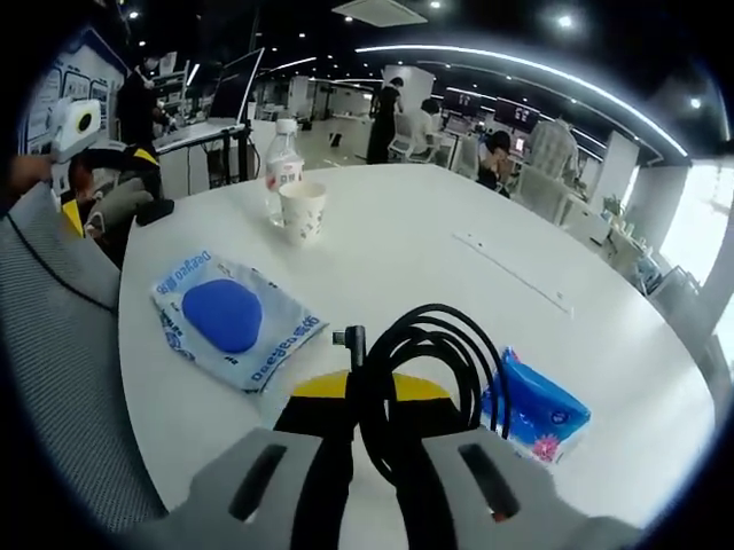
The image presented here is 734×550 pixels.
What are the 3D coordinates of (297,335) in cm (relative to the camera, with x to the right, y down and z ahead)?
(-6.8, 6.0, 21.1)

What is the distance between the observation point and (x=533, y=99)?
307.8 cm

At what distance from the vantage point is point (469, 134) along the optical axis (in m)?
2.838

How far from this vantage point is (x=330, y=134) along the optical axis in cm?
420.9

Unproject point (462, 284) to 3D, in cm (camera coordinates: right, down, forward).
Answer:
(13.6, 2.1, 34.1)

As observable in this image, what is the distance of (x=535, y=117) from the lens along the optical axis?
197.3 centimetres

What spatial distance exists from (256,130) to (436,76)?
4.656 meters

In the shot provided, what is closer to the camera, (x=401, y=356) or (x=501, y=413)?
(x=401, y=356)

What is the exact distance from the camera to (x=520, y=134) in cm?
224.1

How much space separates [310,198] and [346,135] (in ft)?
15.052

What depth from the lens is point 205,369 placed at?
0.560 feet

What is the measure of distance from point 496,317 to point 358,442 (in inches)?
9.38

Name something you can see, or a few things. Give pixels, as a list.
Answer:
- springy black cable coil [430, 367]

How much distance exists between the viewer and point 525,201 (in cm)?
164.7

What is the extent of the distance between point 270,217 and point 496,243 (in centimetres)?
45.9

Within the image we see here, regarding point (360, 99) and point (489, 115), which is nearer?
point (489, 115)

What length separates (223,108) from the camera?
1.774 ft

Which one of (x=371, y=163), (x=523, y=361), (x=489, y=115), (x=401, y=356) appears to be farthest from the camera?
(x=371, y=163)
